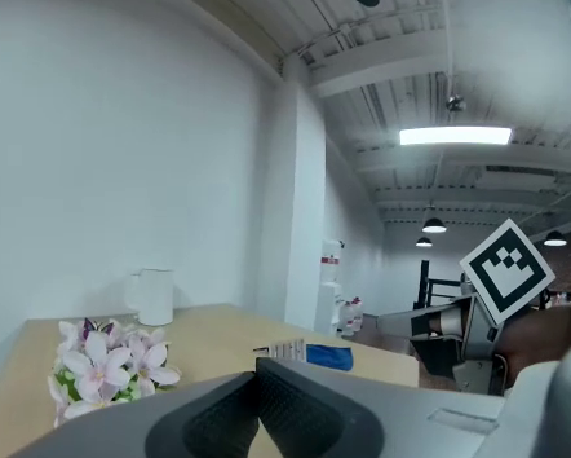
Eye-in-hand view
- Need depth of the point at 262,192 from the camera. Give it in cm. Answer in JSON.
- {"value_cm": 143}
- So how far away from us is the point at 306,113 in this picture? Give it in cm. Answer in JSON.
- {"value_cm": 158}
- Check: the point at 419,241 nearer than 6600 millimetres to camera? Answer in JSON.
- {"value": true}
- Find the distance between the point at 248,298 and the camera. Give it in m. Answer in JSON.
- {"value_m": 1.26}
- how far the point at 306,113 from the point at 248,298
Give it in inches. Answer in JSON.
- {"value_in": 61}
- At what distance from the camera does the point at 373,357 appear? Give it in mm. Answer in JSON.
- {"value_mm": 538}
